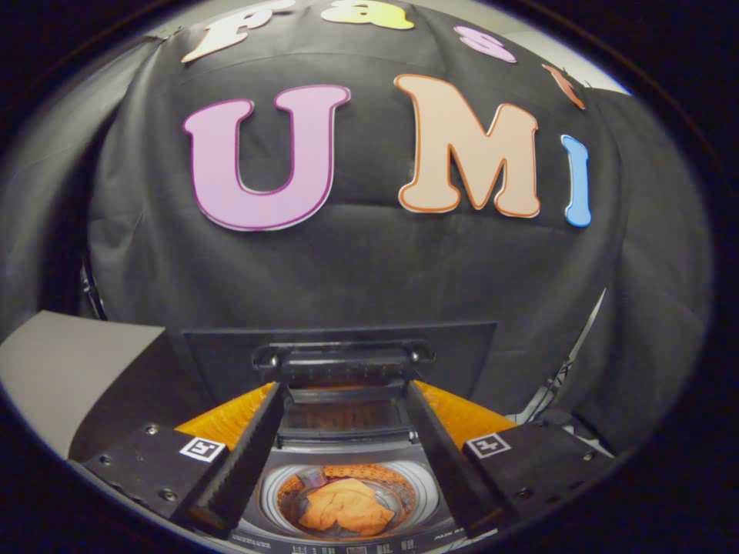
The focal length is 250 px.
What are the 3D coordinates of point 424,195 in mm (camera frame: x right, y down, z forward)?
(91, -154, 386)

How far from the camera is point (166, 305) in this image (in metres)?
0.44

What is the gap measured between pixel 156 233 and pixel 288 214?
0.31m

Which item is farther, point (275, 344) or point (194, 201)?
point (194, 201)

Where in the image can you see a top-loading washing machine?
(352, 448)

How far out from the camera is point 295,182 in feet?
1.22

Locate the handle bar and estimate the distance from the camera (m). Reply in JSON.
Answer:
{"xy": [345, 360], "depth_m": 0.233}

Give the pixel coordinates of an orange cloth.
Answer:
[345, 504]

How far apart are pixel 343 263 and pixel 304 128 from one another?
27.8 cm

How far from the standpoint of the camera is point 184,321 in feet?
1.52

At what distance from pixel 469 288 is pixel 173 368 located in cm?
51.8

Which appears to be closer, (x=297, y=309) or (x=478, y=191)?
(x=478, y=191)

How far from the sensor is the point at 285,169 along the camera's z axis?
36.4 cm

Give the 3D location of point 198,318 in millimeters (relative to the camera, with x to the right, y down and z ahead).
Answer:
(-381, 103, 465)

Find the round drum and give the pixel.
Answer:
(426, 486)

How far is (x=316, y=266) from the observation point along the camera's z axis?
44.1cm

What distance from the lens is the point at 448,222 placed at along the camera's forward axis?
421mm

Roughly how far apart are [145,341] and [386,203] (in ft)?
1.32

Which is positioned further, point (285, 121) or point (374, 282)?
point (374, 282)

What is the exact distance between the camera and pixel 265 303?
1.522 ft

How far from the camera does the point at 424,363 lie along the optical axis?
0.863 ft
